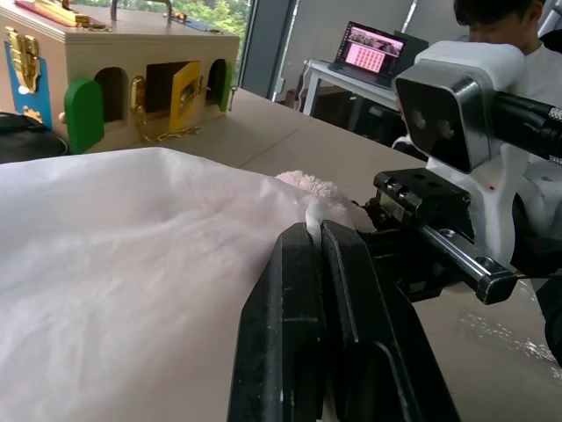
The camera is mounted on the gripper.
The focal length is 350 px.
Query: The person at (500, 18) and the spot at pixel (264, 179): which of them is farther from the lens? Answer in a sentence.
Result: Comparing the person at (500, 18) with the spot at pixel (264, 179), the object at greater depth is the person at (500, 18).
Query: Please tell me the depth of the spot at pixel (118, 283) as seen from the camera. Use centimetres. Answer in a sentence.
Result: The spot at pixel (118, 283) sits 8.1 centimetres from the camera.
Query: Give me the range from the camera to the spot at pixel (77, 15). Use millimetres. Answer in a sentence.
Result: The depth of the spot at pixel (77, 15) is 323 millimetres.
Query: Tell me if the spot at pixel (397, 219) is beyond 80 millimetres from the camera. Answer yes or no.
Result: yes
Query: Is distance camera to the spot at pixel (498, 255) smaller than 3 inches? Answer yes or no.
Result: no
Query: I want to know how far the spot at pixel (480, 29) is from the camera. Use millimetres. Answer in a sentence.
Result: The spot at pixel (480, 29) sits 882 millimetres from the camera.
